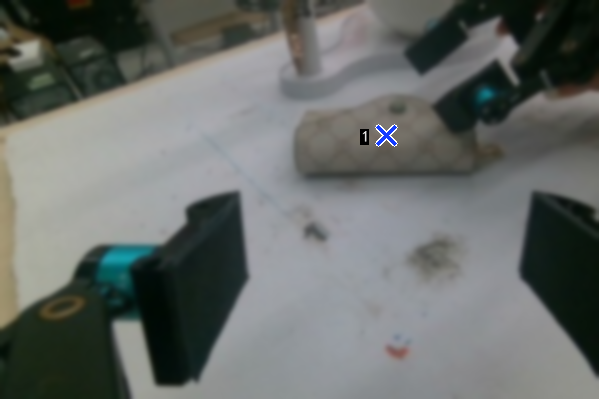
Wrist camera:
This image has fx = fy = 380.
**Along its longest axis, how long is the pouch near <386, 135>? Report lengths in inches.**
4.2 inches

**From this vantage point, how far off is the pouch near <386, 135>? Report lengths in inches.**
8.9 inches

